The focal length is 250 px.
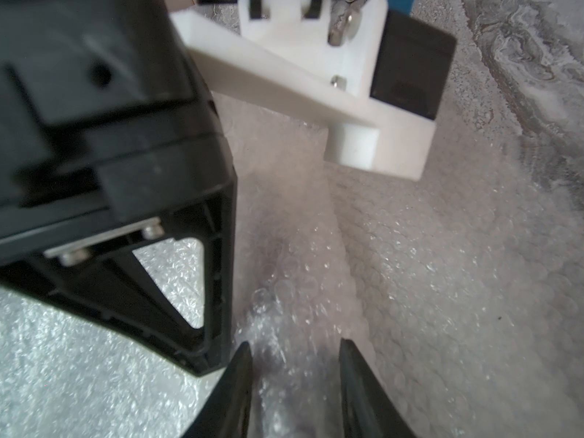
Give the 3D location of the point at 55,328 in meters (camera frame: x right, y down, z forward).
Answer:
(-0.183, 0.080, 0.197)

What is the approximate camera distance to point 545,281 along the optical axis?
13.1 cm

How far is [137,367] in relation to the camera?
16.9 cm

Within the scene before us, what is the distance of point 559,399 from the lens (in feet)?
0.37

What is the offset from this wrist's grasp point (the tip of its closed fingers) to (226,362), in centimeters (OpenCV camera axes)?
(-3.1, 0.7, 0.9)

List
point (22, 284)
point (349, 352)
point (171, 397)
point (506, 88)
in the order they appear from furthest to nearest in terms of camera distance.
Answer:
1. point (506, 88)
2. point (171, 397)
3. point (349, 352)
4. point (22, 284)

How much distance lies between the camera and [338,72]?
77mm

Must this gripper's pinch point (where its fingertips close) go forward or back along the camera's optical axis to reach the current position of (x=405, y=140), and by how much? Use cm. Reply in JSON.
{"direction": "back", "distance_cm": 1.8}

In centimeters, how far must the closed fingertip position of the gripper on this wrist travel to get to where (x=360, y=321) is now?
5.9

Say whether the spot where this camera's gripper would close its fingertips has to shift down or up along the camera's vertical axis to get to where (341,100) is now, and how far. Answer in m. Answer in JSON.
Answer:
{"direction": "up", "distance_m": 0.083}

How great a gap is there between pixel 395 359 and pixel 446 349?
0.03 metres

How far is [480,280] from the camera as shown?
0.14 m

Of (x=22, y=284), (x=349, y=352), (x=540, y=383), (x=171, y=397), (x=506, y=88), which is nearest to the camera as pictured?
(x=22, y=284)

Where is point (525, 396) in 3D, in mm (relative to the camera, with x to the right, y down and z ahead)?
(113, 80, 115)

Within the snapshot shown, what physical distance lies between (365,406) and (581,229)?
0.553 feet

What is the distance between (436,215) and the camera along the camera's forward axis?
0.520ft

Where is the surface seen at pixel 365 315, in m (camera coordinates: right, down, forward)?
(0.044, 0.054, 0.146)

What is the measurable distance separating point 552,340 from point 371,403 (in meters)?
0.13

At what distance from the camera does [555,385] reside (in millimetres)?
114

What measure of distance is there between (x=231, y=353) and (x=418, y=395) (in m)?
0.10

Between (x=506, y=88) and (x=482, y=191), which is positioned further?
(x=506, y=88)

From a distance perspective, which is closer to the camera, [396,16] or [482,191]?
[396,16]

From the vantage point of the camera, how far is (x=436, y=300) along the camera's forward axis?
0.459ft

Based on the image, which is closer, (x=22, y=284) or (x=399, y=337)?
(x=22, y=284)

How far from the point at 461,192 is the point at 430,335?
3.51 inches

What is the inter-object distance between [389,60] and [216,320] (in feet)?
0.33

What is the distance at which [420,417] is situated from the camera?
4.81 inches
